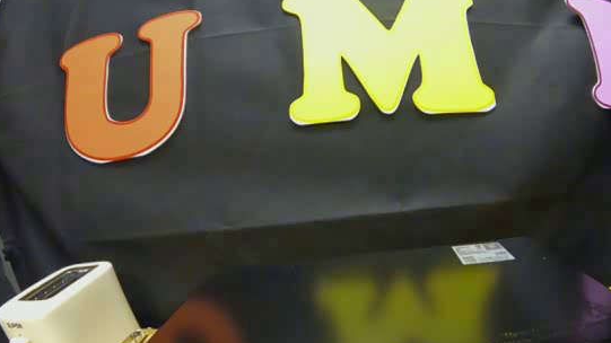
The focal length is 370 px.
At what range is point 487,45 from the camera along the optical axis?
514 mm

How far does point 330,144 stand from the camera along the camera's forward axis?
529mm

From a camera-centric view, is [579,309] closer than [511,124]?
Yes

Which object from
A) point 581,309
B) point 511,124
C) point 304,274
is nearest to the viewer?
point 581,309

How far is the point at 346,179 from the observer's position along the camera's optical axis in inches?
20.77

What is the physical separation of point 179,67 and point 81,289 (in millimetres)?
402

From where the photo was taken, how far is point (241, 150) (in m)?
0.539

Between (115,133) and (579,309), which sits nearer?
(579,309)

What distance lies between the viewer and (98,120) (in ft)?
1.828

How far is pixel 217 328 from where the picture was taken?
199 millimetres

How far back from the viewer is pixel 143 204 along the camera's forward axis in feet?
1.804

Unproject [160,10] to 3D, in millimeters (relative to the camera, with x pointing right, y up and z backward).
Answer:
(-271, 340, -560)

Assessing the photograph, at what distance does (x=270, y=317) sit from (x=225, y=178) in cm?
35.9

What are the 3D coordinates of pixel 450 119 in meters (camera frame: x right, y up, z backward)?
(0.216, 0.097, -0.515)

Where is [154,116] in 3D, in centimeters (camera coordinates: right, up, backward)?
(-24.8, 10.9, -55.1)

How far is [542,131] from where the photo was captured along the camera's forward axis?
50.0cm

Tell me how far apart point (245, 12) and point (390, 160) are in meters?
0.369

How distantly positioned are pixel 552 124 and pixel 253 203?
1.673 feet

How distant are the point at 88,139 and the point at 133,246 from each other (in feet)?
0.754

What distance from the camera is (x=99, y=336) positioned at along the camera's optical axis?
0.379 metres

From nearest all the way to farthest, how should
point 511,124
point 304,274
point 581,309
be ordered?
point 581,309
point 304,274
point 511,124

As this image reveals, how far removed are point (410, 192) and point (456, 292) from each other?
0.328 meters

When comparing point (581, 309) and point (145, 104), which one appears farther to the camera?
point (145, 104)
